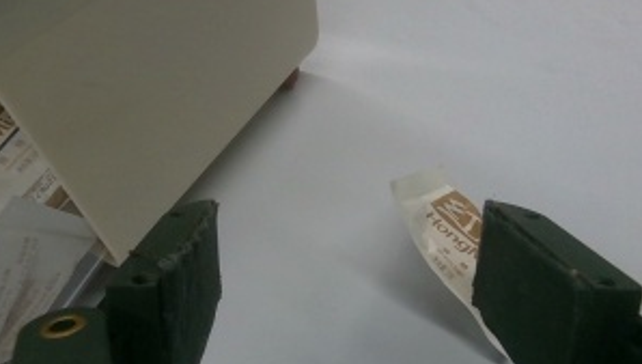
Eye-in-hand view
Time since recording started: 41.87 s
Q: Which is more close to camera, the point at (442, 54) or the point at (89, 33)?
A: the point at (89, 33)
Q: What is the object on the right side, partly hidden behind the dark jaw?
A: It is a narrow, whitish paper-like packet or wrapper with brown printing.
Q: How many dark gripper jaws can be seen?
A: Two jaws
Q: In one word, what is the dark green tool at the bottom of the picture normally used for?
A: Gripping
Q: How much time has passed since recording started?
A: 41.87 s
